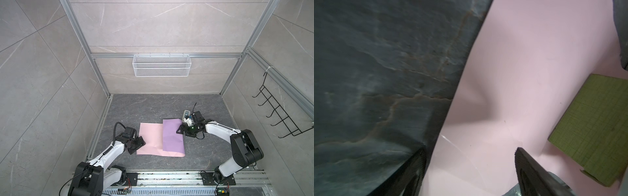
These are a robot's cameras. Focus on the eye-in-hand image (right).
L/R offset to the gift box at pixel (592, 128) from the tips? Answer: Right by 18.1 centimetres.
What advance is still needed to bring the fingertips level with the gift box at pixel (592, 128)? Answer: 5.9 centimetres.
